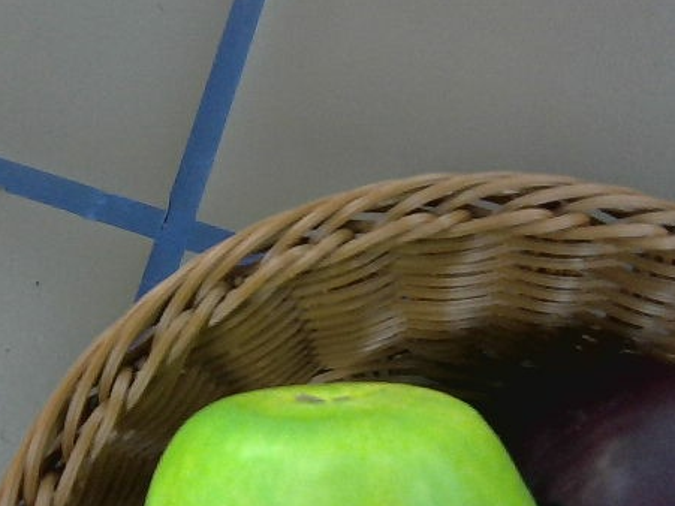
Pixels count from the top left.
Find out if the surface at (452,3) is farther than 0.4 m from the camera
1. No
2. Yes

1. No

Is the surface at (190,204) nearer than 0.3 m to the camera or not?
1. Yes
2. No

1. Yes

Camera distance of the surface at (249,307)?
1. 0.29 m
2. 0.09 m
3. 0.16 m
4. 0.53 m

3. 0.16 m

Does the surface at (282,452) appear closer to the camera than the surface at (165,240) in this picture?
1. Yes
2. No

1. Yes

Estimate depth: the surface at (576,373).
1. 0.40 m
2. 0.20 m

2. 0.20 m

